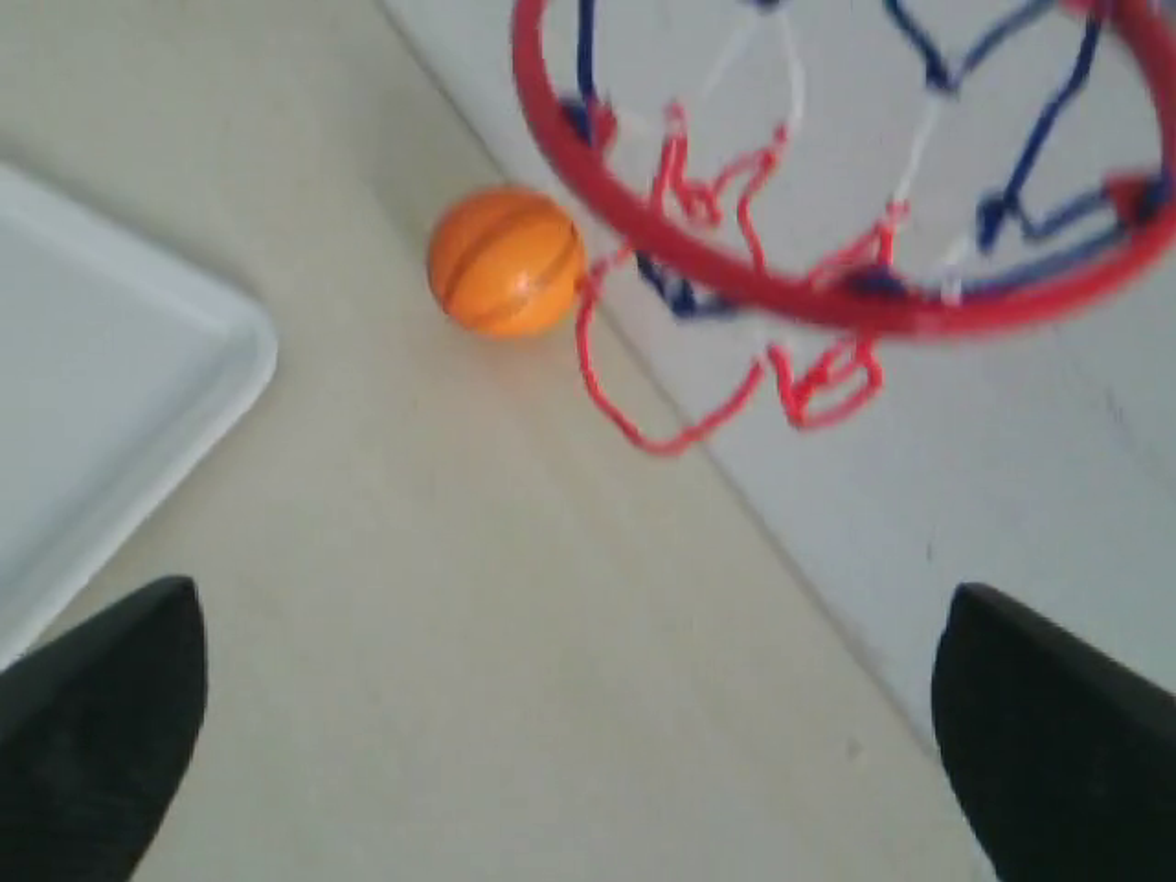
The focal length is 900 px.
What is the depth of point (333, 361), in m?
0.341
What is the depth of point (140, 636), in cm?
10.0
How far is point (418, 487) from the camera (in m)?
0.320
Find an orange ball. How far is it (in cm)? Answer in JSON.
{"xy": [508, 248], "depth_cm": 32.3}
